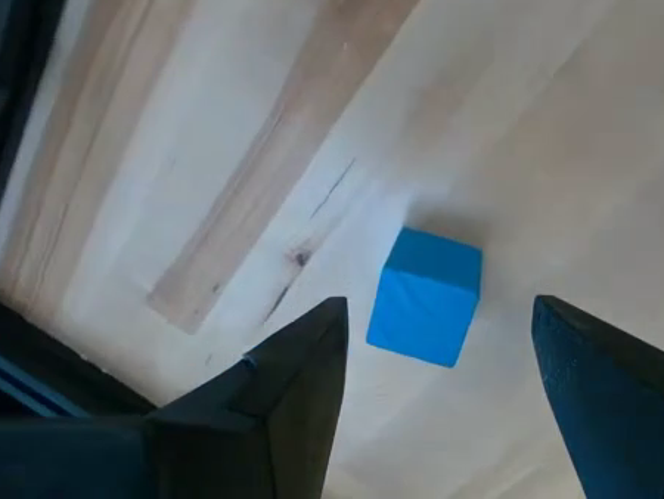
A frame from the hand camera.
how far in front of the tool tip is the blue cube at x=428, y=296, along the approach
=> 3 centimetres
